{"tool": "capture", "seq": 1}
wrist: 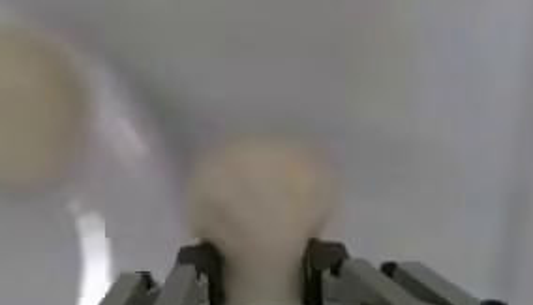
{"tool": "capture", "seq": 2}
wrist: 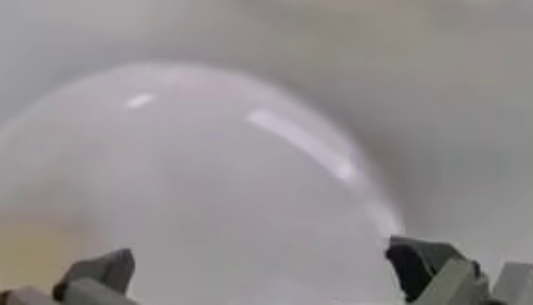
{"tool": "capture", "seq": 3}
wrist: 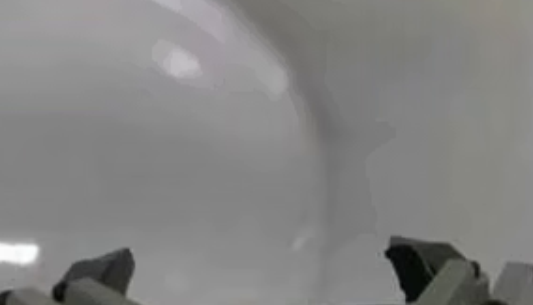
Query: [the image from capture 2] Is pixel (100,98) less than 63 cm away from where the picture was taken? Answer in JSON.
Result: {"answer": true}
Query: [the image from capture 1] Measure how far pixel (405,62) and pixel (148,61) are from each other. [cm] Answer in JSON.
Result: {"answer_cm": 19.2}
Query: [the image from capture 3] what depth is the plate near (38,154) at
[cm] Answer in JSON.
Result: {"answer_cm": 36.3}
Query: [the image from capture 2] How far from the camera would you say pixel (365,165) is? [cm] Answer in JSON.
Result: {"answer_cm": 42.1}
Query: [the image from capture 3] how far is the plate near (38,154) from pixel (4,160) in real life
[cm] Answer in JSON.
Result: {"answer_cm": 1.9}
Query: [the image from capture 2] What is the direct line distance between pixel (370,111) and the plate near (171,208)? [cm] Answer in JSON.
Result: {"answer_cm": 15.1}
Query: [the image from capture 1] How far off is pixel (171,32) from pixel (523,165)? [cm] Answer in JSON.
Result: {"answer_cm": 29.4}
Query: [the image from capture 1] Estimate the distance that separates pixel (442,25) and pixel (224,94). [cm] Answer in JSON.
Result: {"answer_cm": 18.3}
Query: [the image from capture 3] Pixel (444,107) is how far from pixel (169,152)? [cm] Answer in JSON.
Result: {"answer_cm": 18.9}
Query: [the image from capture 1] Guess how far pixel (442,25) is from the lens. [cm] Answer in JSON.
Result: {"answer_cm": 47.7}
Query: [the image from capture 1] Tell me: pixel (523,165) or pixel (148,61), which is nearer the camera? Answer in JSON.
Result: {"answer": "pixel (148,61)"}
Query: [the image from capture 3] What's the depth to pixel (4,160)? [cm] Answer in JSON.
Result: {"answer_cm": 35.8}
